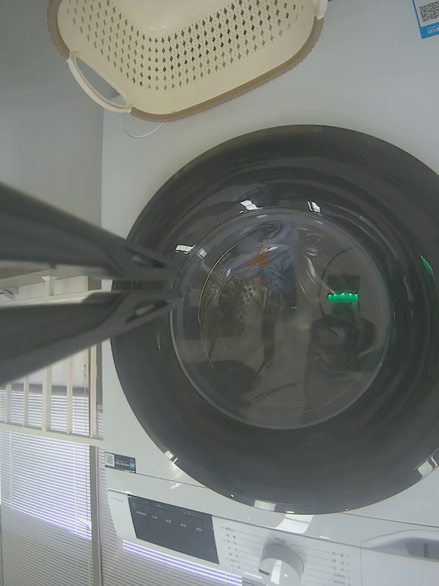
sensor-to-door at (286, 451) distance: 36.8 cm.
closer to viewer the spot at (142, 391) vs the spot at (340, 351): The spot at (340, 351).
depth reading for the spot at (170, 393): 43.5 cm.
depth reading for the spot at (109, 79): 41.2 cm.
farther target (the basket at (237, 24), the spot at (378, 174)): The basket at (237, 24).
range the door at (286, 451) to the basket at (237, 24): 60.3 cm.
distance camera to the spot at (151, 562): 66.0 cm.
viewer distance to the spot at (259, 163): 40.9 cm.
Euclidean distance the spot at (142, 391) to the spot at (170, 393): 4.3 cm.
